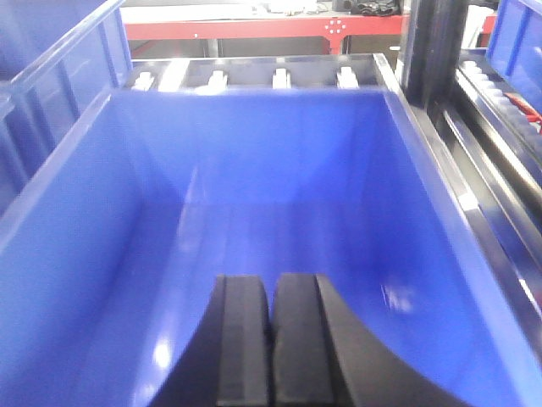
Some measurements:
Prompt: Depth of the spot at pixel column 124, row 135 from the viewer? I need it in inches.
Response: 20.2in

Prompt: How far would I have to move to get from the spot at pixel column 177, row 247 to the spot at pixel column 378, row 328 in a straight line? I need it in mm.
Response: 252mm

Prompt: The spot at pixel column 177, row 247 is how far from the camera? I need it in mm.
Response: 517mm

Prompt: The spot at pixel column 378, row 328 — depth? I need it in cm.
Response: 42.4cm

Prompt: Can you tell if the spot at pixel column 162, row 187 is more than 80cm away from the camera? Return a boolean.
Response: false

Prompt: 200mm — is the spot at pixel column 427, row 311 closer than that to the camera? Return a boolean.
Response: false

